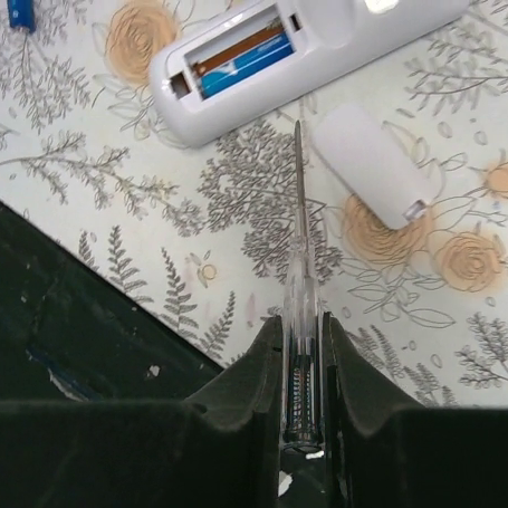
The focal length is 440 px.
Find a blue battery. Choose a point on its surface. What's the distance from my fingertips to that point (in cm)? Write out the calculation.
Where the fingertips would meet: pixel (305, 329), depth ≈ 14.9 cm
Blue battery: pixel (258, 58), depth ≈ 18.3 cm
Ahead = object depth − fingertip depth = 18.3 − 14.9 = 3.4 cm
Right of the fingertips ≈ -2.0 cm
Down from the fingertips ≈ -10.9 cm
Straight-line distance = √(ahead² + right² + down²) = √(3.4² + (-2.0)² + (-10.9)²) = 11.6 cm
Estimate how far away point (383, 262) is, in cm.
20.4
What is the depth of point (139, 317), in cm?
23.6
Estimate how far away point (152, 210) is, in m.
0.223
